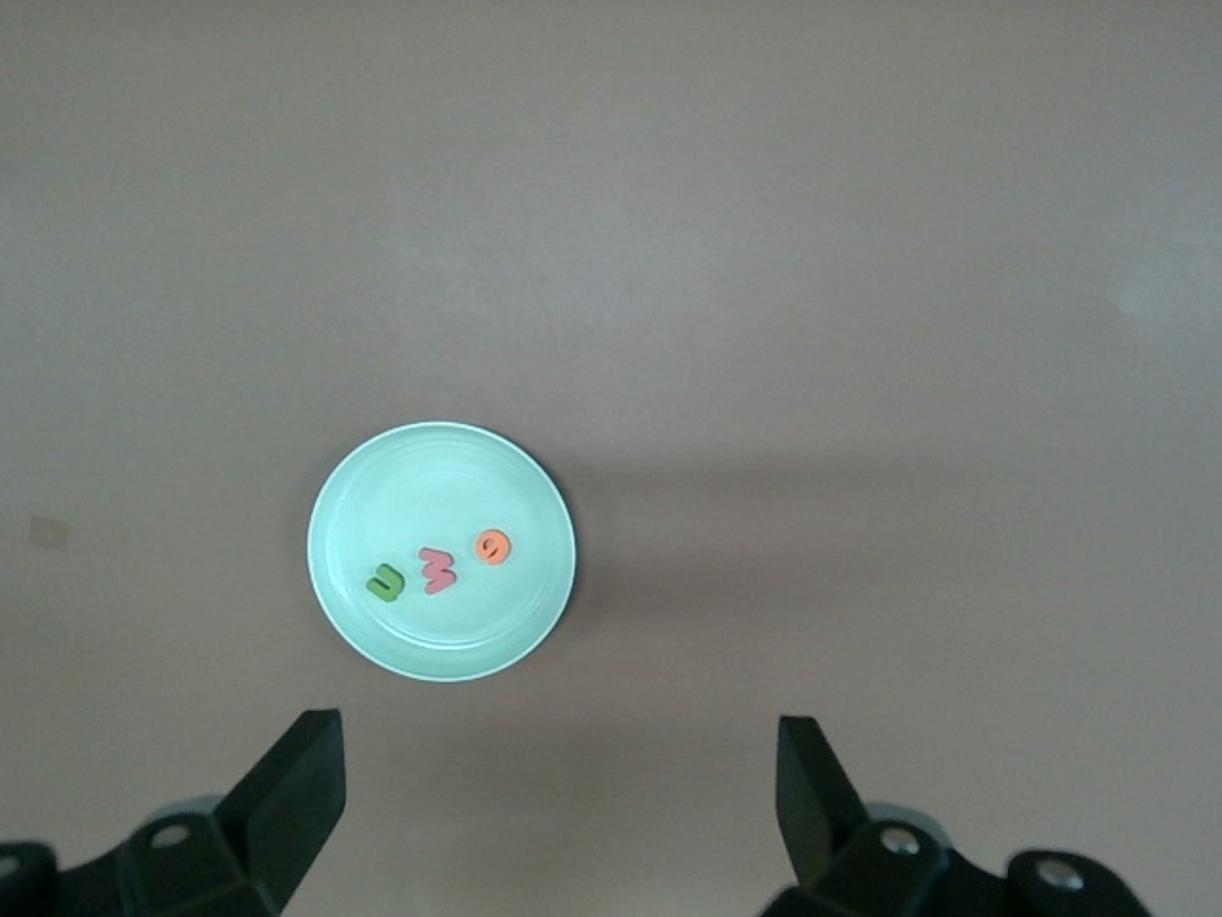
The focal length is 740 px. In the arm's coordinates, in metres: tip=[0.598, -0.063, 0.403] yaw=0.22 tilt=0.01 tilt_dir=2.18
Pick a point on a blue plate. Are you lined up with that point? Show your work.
Blue plate: at (443, 600)
Where the gripper would land: (598, 481)
Offset right in the image ~ -0.121 m
Offset up in the image ~ -0.091 m
Image right, in the arm's axes = (cos(yaw), sin(yaw)) = (cos(0.22), sin(0.22)) = (0.976, 0.218)
Image up, in the arm's axes = (-sin(yaw), cos(yaw)) = (-0.218, 0.976)
Move = offset right * image right + offset up * image up = -0.121 * (0.976, 0.218) + (-0.091) * (-0.218, 0.976) = (-0.098, -0.115) m
New position = tip + move = (0.598, -0.063) + (-0.098, -0.115) = (0.500, -0.178) m
Length of the move = sqrt((-0.098)**2 + (-0.115)**2) = 0.151 m
Lined up (within 0.02 m)? 0.151 >= 0.02, so no
